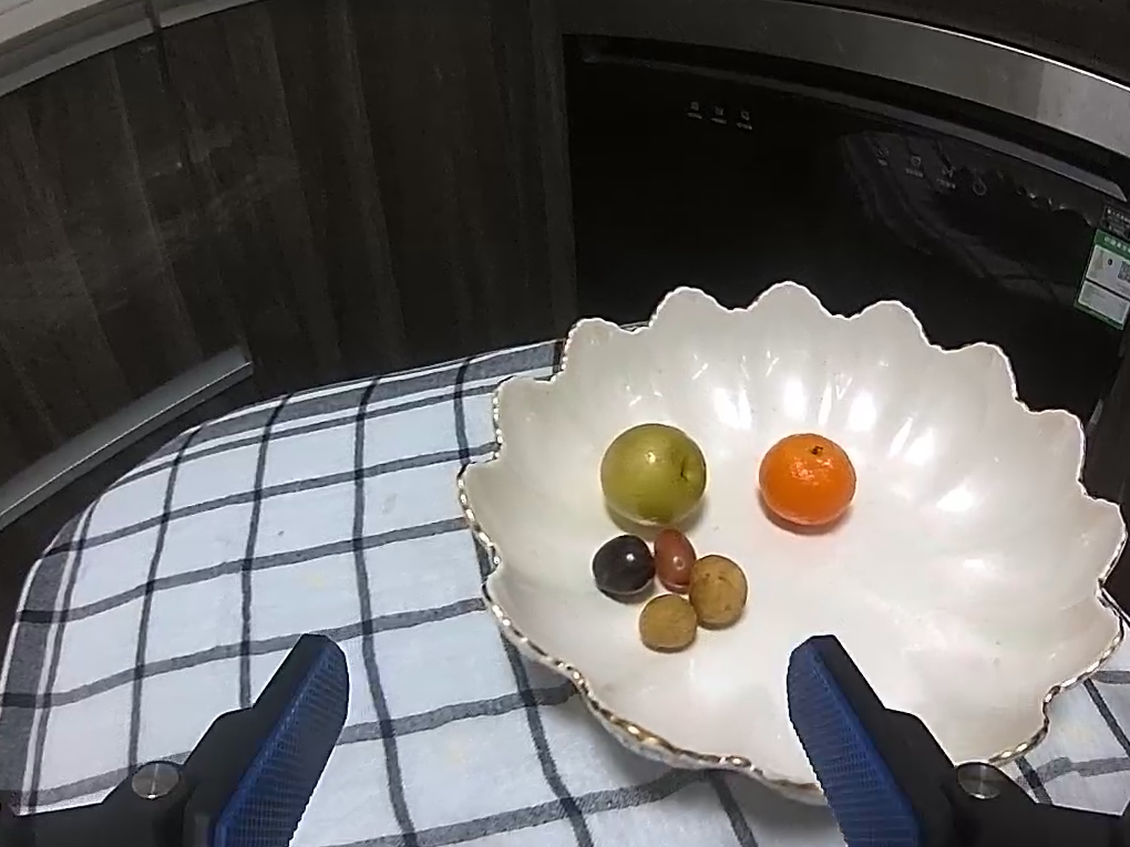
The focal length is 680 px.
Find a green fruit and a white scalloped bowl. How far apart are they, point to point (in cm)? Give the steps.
Green fruit: pixel (651, 473), depth ≈ 29.7 cm
White scalloped bowl: pixel (959, 578), depth ≈ 28.1 cm
Gap across the image ≈ 15.7 cm
Depth gap = 29.7 - 28.1 = 1.6 cm
Straight-line distance = √(gap across the image² + depth gap²) = √(15.7² + 1.6²) = 15.8 cm
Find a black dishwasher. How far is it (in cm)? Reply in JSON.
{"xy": [726, 173], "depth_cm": 58.5}
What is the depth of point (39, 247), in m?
0.406
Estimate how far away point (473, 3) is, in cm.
57.6
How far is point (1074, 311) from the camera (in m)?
0.400
